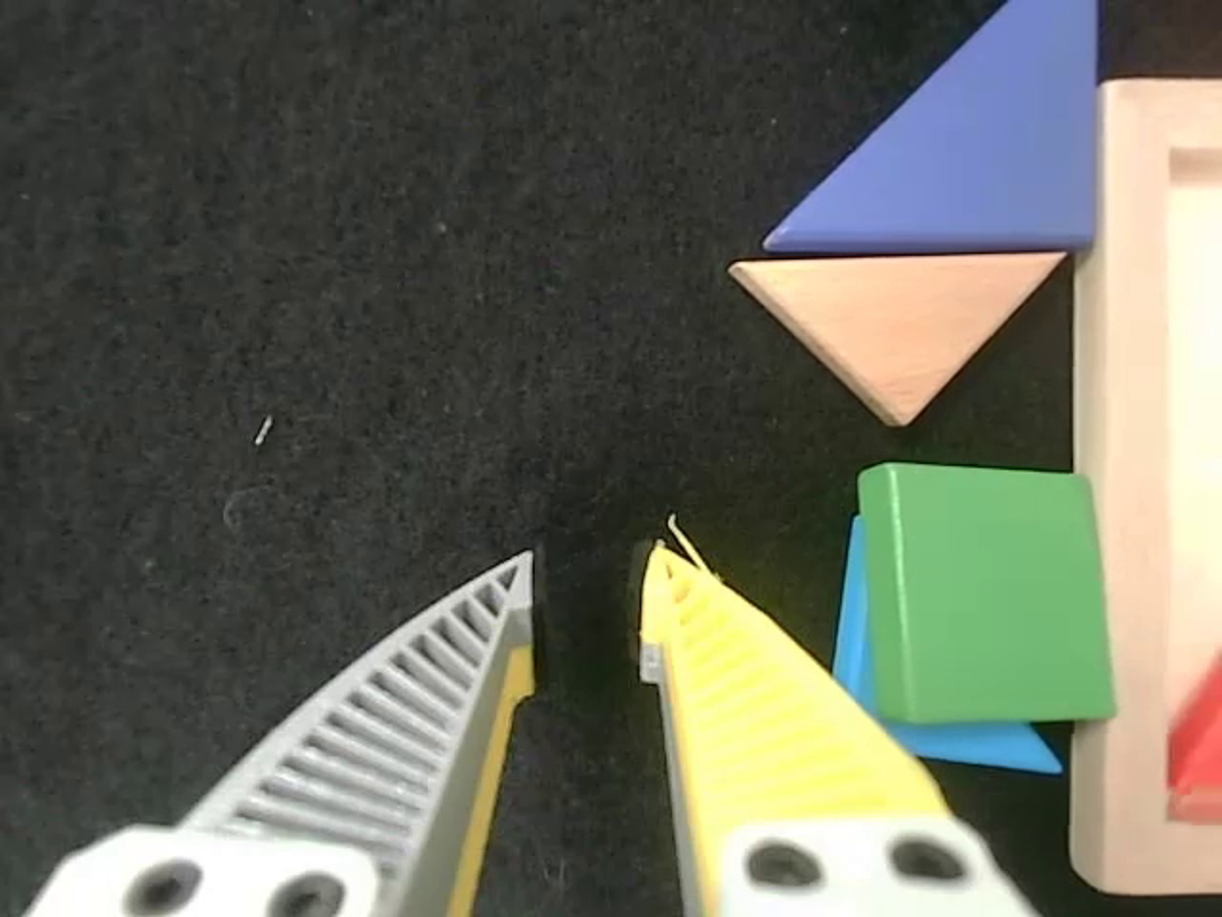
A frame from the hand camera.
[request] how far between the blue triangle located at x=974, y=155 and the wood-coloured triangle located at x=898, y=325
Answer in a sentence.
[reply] The real-world distance between the blue triangle located at x=974, y=155 and the wood-coloured triangle located at x=898, y=325 is approximately 2.8 cm.
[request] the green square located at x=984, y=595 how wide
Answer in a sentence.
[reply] The real width of the green square located at x=984, y=595 is roughly 3.4 cm.
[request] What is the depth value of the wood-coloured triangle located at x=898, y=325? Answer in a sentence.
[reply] In this image, the depth of the wood-coloured triangle located at x=898, y=325 is roughly 12.6 cm.
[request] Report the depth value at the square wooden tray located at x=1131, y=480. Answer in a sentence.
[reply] In camera coordinates, the square wooden tray located at x=1131, y=480 has a depth of 12.8 cm.
